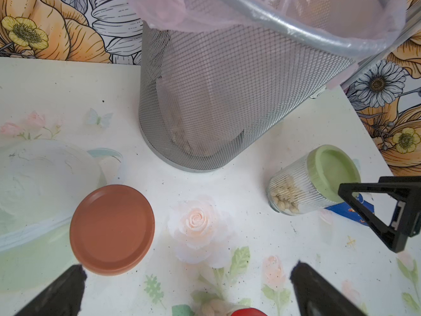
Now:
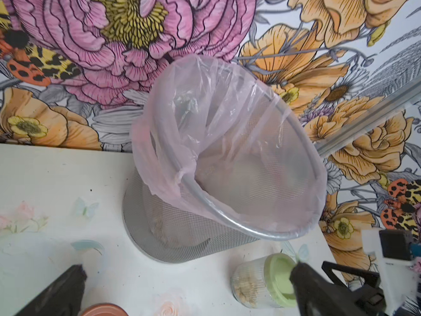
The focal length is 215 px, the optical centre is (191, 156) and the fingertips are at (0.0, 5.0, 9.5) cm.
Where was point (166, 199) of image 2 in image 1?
[171, 27]
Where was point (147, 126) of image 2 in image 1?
out of view
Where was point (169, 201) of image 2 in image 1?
[173, 27]
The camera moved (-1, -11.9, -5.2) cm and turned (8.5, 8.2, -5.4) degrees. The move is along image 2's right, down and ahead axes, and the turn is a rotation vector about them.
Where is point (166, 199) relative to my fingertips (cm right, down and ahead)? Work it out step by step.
In image 1: (171, 27)
Lens distortion: small
Without the rotation = (171, 27) rotated by (-8.5, -8.2, 5.4) degrees = (152, 63)
Shift in y = 63 - 199 = -136 px
Pixels from centre = 63 - 156 = -93 px
Depth = (focal length * move down - pixels from centre * move ahead) / shift = (215 * (-11.9) - (-93) * (-5.2)) / (-136) = (-2558.5 - 483.6) / (-136) = -3042.1 / (-136) = 22.4 cm
Right of the camera ≈ -2.6 cm
Down from the camera ≈ 4.3 cm
Offset = (right, down, depth) - fingertips = (-2.6, 4.3, 22.4) - (0.0, 5.0, 9.5) = (-2.6, -0.7, 12.9) cm
Would the fingertips close on that exact spot? no
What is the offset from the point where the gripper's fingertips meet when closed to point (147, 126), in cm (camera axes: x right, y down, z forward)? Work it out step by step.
In image 1: out of view, so can't triangulate
Estimated depth ≈ 25.0 cm
Right of the camera ≈ -5.2 cm
Down from the camera ≈ -3.2 cm
Offset = (right, down, depth) - fingertips = (-5.2, -3.2, 25.0) - (0.0, 5.0, 9.5) = (-5.2, -8.2, 15.5) cm
Would the fingertips close on that exact spot? no
